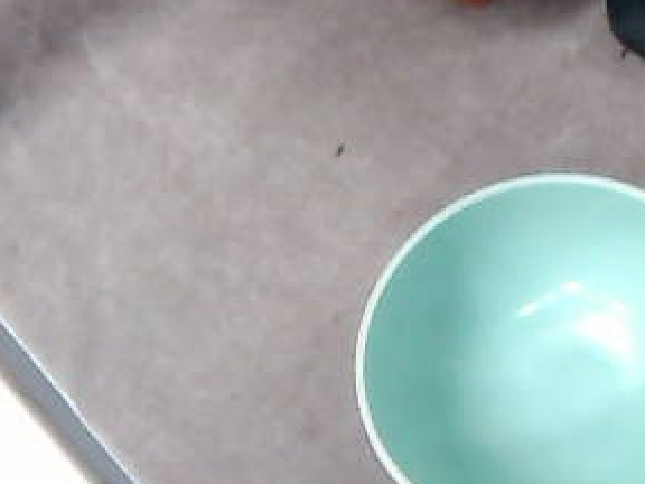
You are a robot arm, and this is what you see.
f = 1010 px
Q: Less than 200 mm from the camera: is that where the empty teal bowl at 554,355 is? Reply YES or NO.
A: NO.
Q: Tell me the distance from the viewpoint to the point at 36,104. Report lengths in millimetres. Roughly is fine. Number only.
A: 509
